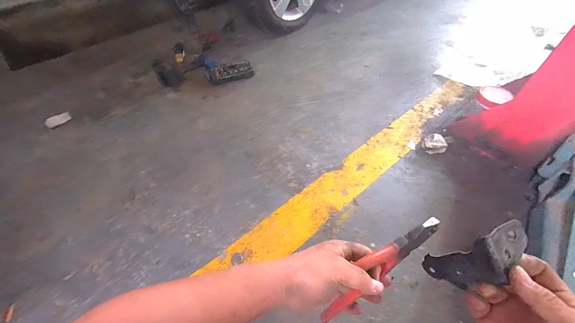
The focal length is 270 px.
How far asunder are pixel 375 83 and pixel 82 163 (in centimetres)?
123.2

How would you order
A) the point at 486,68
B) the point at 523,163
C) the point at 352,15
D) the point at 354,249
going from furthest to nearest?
1. the point at 352,15
2. the point at 486,68
3. the point at 523,163
4. the point at 354,249

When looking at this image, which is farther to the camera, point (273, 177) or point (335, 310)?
point (273, 177)

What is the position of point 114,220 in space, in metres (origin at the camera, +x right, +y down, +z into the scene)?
(-0.522, 0.178, 0.802)

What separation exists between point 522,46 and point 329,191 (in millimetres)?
1428

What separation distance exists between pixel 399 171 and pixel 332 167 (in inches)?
9.08

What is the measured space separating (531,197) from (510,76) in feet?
2.362

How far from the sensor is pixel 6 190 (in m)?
0.916

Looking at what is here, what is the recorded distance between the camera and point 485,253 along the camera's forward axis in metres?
0.248

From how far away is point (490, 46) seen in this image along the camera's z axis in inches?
56.94

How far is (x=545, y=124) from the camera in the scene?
2.539 ft

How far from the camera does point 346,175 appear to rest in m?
0.907

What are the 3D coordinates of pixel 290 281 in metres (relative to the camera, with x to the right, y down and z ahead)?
(0.003, 0.135, 0.300)

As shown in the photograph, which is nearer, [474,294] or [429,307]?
[474,294]

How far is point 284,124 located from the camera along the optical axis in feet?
3.456

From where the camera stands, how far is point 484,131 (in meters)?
0.889

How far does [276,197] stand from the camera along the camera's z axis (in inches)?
33.24

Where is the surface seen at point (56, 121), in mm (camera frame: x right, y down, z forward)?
(-943, -162, 1082)

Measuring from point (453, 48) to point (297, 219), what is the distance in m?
1.331

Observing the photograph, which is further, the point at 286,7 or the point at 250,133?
the point at 286,7

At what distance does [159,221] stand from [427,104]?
1120 mm

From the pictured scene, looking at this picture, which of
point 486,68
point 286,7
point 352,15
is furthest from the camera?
point 352,15

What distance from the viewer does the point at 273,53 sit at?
1411mm
